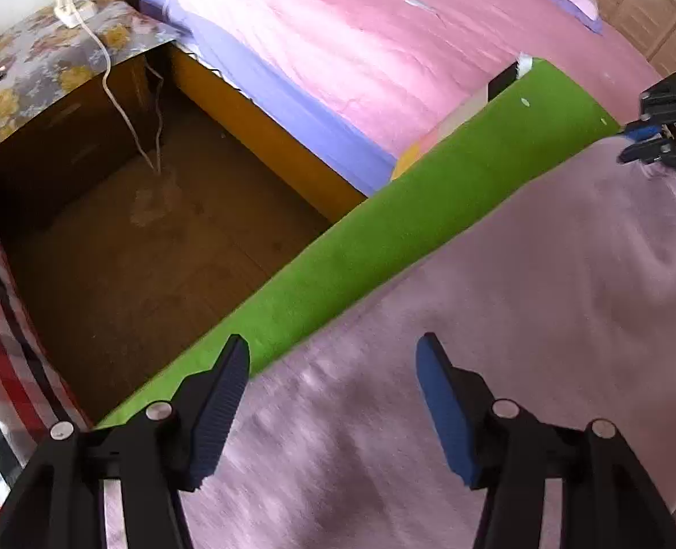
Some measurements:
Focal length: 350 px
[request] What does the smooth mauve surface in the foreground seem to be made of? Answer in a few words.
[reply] Soft fabric
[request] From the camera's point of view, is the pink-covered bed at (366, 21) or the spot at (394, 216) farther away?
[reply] the pink-covered bed
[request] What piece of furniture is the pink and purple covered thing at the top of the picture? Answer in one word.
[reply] Bed
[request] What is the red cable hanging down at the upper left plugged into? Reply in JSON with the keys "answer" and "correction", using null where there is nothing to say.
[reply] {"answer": null, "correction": "The cable hanging down at the upper left is white, not red."}
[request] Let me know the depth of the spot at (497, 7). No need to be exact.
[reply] roughly 61 centimetres
